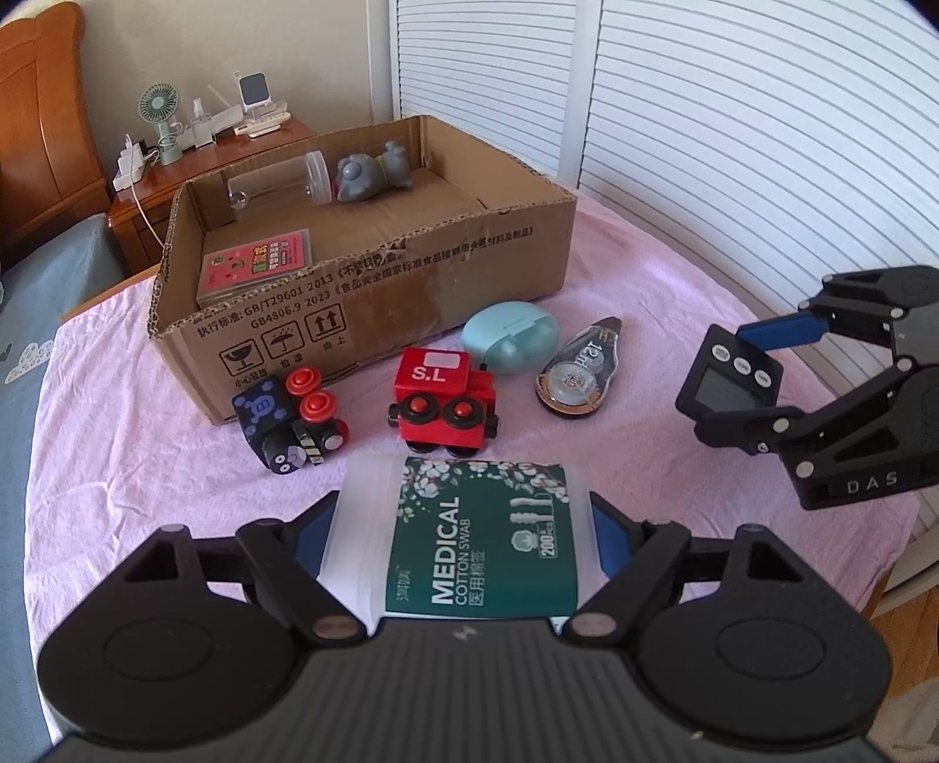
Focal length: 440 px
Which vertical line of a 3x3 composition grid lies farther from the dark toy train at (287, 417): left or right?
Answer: right
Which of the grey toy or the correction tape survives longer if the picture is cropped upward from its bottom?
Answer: the grey toy
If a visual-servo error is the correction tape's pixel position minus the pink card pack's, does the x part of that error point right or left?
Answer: right
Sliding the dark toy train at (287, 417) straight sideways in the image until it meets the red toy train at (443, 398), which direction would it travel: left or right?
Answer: right
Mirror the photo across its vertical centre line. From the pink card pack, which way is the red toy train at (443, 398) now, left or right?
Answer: left
